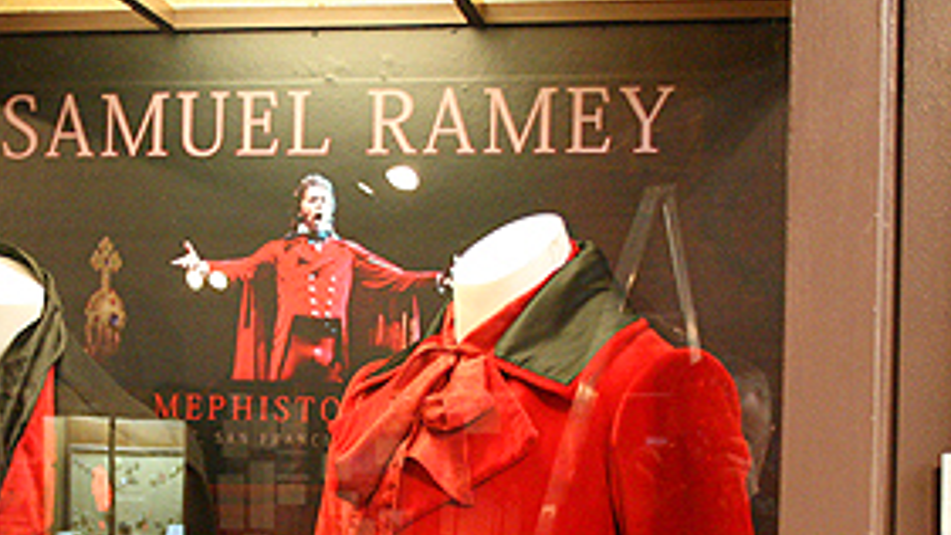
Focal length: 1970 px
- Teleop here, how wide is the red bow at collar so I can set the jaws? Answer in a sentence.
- Width-wise, the red bow at collar comes in at 0.19 m.
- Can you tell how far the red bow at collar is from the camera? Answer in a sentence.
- Looking through the camera, the red bow at collar is about 1.92 m away.
